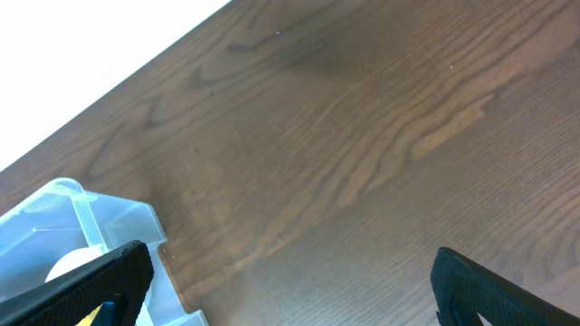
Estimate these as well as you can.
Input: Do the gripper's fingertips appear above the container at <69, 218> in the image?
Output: no
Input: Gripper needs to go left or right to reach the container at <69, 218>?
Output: left
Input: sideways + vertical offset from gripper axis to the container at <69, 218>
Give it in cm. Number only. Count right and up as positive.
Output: (-27.0, -14.1)
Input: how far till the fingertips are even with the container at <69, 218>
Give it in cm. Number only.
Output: 22.3
